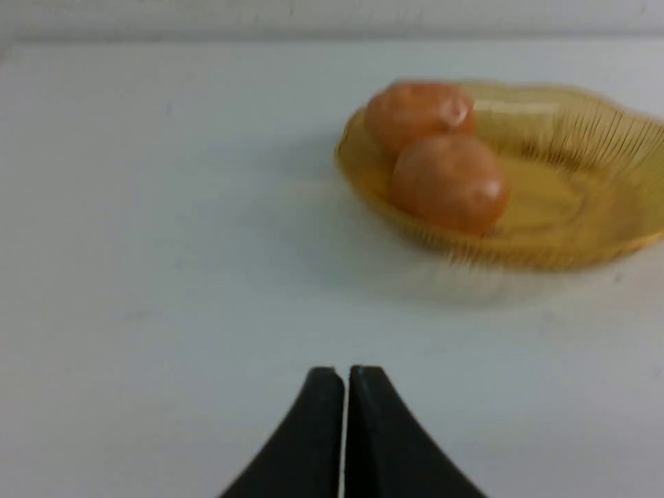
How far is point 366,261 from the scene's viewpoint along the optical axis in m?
0.40

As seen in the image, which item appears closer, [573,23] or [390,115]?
[390,115]

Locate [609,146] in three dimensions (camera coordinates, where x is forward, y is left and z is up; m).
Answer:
(0.474, -0.209, 0.078)

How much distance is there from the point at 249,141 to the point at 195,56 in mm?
209

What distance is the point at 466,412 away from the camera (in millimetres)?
298

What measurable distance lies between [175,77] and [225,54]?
2.97 inches

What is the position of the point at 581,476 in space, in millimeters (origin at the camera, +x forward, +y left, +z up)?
(270, -108, -99)

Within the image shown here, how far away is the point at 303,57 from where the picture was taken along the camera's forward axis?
0.68m

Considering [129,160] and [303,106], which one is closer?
[129,160]

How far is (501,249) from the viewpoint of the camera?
0.35m

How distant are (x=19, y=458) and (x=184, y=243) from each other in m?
0.17

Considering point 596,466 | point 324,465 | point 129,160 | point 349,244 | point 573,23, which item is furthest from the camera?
point 573,23

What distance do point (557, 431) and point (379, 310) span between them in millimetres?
115

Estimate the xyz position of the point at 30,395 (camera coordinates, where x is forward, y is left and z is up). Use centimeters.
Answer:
(31.0, 14.9, -7.2)

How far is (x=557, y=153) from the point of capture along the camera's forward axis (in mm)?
491

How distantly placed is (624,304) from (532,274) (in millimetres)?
53

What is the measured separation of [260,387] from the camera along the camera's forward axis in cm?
31.3

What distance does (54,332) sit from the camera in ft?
1.13

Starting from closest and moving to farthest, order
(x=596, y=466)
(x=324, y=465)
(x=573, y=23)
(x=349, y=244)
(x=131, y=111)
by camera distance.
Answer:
(x=324, y=465) → (x=596, y=466) → (x=349, y=244) → (x=131, y=111) → (x=573, y=23)

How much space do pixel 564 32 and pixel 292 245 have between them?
51.8 centimetres

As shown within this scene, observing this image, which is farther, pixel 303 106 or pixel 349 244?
pixel 303 106

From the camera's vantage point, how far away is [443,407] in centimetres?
30.1

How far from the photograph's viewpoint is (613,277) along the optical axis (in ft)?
1.26
